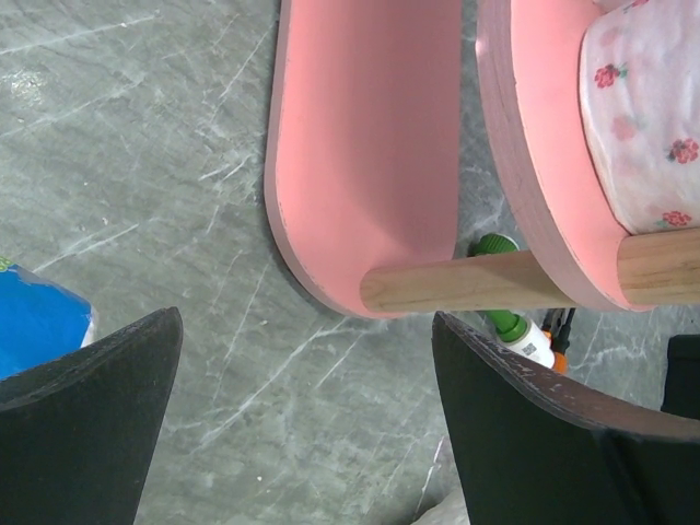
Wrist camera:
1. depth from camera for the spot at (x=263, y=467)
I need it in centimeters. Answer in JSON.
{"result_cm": 30.0}
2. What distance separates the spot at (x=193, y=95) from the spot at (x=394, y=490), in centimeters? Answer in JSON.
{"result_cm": 32.3}
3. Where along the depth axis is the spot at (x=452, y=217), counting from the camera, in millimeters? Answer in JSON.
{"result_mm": 406}
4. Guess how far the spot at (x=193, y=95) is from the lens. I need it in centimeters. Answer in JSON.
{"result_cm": 29.4}
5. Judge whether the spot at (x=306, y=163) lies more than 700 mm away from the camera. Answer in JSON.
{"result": false}
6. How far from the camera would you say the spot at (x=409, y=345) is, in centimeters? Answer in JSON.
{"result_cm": 39.6}
